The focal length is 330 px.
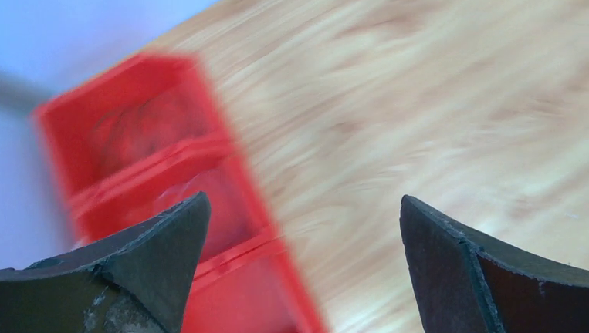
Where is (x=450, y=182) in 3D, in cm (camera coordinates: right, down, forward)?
(18.7, 1.9, 39.2)

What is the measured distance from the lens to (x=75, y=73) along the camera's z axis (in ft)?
1.427

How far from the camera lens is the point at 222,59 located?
440 millimetres

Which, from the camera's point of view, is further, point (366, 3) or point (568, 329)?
point (366, 3)

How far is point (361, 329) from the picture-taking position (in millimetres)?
380

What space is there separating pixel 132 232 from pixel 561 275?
0.349 ft

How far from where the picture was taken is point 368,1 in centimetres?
43.2

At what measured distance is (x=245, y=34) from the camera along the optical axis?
1.451 feet

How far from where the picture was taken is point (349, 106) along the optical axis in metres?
0.416

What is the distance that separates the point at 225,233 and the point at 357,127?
0.206 meters

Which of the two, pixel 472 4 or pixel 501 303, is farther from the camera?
pixel 472 4

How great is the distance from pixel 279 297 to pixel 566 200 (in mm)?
353

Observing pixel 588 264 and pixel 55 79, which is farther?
pixel 55 79

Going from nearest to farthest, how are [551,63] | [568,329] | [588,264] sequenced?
[568,329] < [588,264] < [551,63]

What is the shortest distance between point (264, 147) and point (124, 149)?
18.2cm

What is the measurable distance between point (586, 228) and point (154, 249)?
46.9 centimetres

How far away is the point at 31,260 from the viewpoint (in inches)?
12.58

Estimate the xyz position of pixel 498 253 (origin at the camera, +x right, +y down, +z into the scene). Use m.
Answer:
(0.052, 0.022, 0.083)

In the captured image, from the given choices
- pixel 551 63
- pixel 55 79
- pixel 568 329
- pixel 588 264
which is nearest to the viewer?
pixel 568 329

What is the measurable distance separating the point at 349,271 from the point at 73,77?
43.0 centimetres

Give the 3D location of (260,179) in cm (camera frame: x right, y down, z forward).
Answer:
(-4.2, 1.7, 41.5)

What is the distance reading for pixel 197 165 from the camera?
381 millimetres

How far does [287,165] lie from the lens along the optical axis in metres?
0.414
